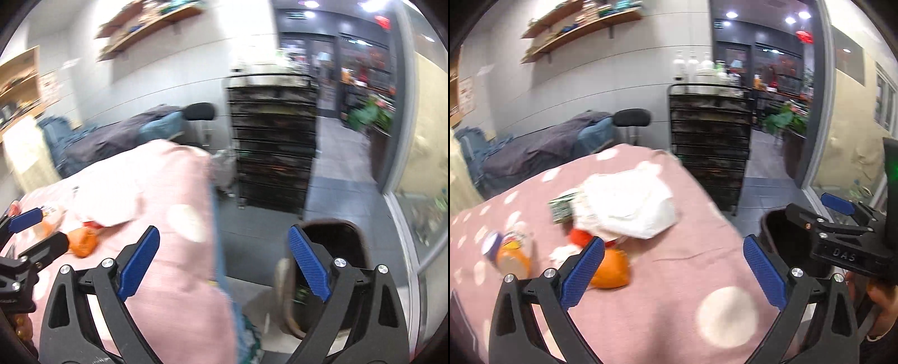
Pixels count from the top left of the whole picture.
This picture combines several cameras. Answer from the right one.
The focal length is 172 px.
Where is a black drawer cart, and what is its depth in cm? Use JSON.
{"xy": [708, 145], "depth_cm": 99.0}
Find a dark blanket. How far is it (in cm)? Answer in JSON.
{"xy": [534, 148], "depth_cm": 68.0}
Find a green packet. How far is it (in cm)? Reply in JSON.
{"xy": [561, 207], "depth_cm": 25.6}
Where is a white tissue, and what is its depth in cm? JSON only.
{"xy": [562, 255], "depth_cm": 21.7}
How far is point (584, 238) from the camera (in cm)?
22.7
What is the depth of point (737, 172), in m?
1.04
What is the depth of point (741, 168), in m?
1.02
